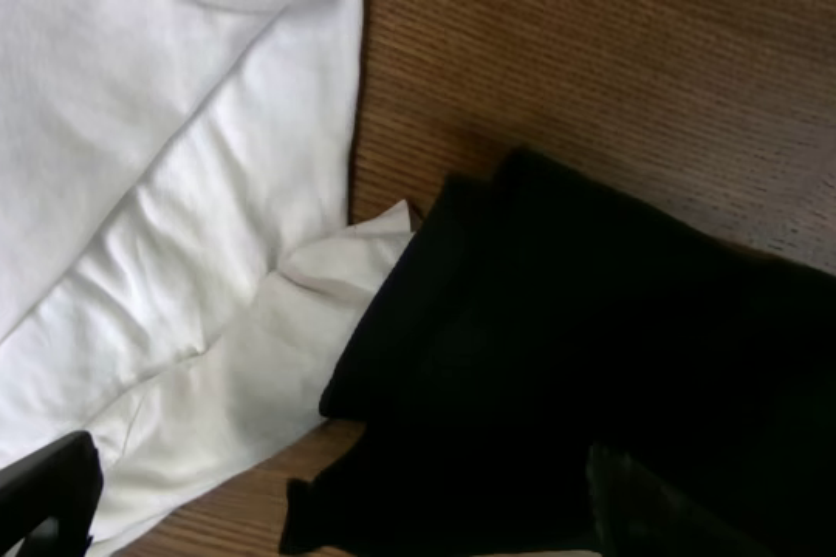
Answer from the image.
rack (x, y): can't see any rack
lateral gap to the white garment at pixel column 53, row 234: left 0.082 meters
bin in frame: no
